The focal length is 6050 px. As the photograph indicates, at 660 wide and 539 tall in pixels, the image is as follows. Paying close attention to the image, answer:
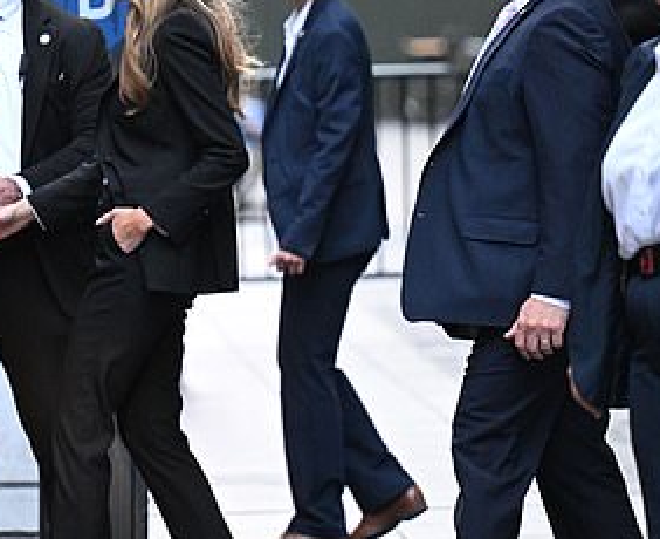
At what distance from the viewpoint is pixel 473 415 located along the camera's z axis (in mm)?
14259

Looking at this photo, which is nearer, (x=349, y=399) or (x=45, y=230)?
(x=45, y=230)

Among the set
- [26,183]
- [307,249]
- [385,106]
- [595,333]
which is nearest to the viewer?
[595,333]

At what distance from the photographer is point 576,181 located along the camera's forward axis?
13981 millimetres

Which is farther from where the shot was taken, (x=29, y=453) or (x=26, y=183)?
(x=29, y=453)

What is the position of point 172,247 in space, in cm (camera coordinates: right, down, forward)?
(-39, -5, 1491)

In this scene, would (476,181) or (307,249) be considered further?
(307,249)

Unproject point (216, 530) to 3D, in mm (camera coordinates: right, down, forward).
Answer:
(-285, 655, 15170)

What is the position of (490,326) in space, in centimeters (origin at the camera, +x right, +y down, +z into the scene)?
(38, 13, 1418)

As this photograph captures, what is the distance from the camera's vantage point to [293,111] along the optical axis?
19.0 metres

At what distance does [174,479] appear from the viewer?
1521cm

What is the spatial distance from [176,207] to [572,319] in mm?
2156

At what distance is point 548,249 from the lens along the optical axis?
13933 millimetres

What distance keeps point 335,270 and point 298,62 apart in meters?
0.71

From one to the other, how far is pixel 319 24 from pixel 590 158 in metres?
5.06

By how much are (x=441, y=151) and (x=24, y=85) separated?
64.0 inches

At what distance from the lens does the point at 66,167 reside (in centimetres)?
1544

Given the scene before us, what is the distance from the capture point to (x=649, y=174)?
12.2 metres

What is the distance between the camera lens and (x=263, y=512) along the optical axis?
2042 cm

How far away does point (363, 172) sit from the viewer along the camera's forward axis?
19.0 metres

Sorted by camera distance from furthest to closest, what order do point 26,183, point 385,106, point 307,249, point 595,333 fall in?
point 385,106, point 307,249, point 26,183, point 595,333

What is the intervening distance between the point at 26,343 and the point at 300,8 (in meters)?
3.98

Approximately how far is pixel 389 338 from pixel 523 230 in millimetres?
15663
